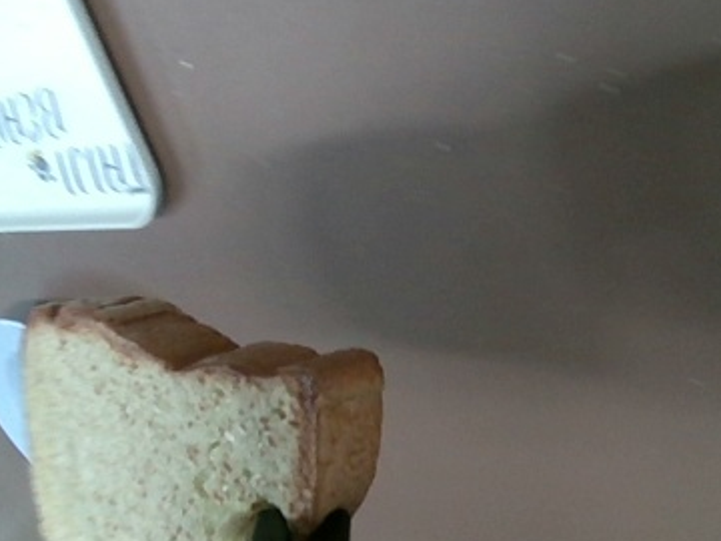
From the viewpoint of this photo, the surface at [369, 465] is 164mm away.
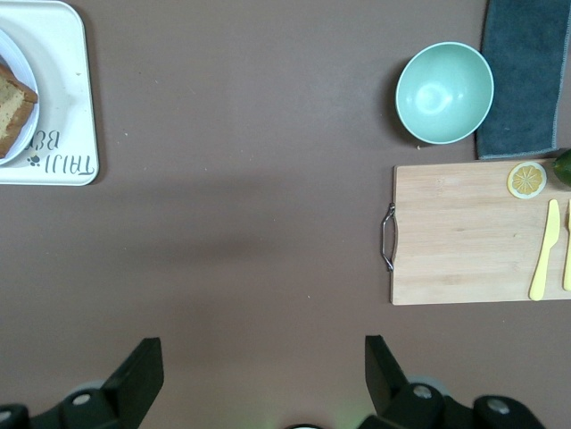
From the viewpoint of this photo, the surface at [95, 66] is 519mm away.
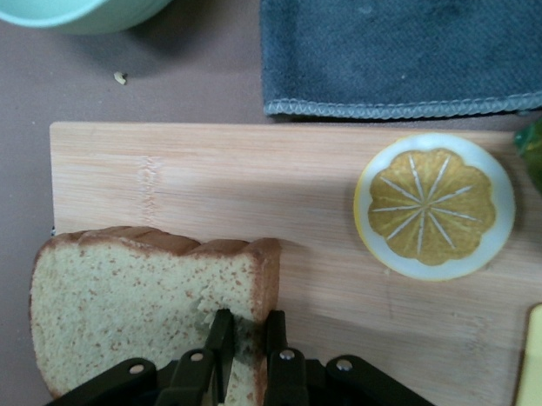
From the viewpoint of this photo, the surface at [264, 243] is 153mm away.
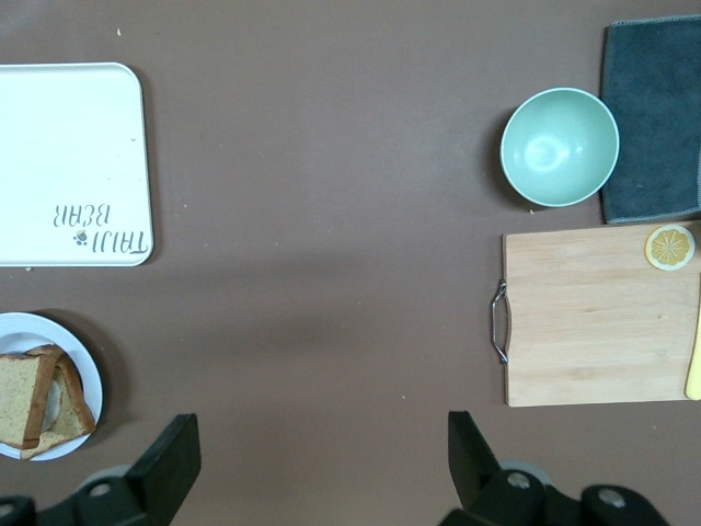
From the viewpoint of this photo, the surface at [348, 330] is 584mm away.
